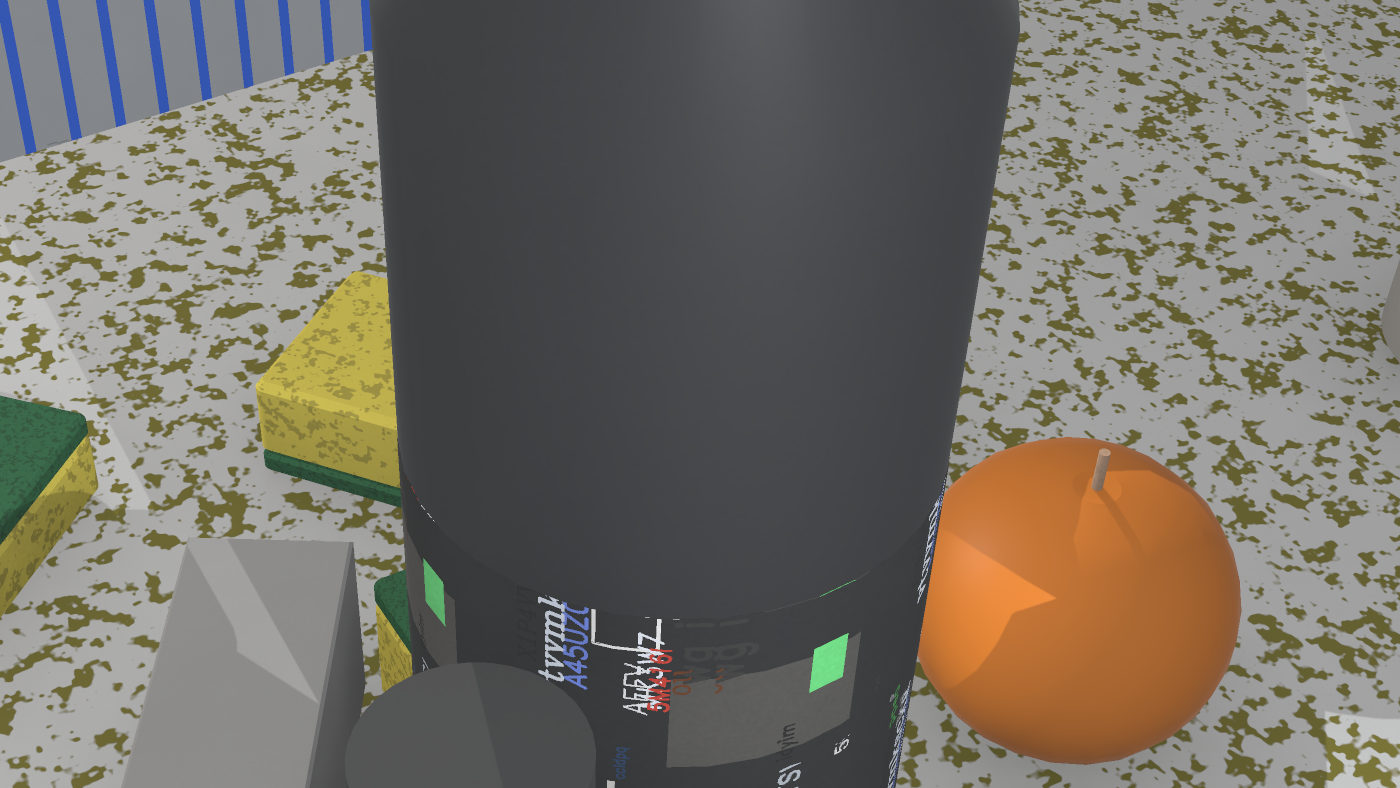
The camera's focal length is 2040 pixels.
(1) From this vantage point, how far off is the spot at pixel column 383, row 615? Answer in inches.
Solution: Approx. 18 in
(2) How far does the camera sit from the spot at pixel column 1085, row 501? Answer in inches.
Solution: Approx. 17 in
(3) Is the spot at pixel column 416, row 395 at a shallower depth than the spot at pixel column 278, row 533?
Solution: Yes
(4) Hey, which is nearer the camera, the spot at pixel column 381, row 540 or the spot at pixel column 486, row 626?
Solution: The spot at pixel column 486, row 626
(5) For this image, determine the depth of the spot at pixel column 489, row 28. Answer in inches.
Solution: Approx. 10 in
